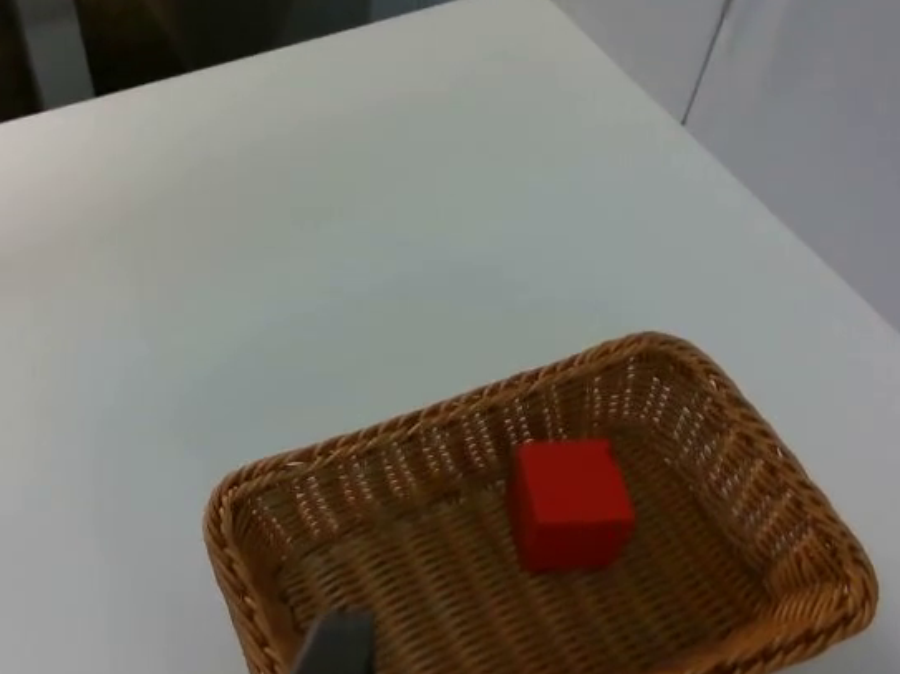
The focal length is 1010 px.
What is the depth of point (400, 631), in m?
0.510
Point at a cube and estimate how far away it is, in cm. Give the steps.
Position in the image: (569, 504)
Endpoints: (569, 441), (573, 568)
Size in the image = sqrt((573 - 569)^2 + (568 - 441)^2) = 127 px
Physical size: about 6.7 cm
Distance = focal length * physical size / size in the image = 1010 * 6.7 / 127 = 53.3 cm
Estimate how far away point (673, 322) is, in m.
0.657
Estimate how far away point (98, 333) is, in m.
0.625
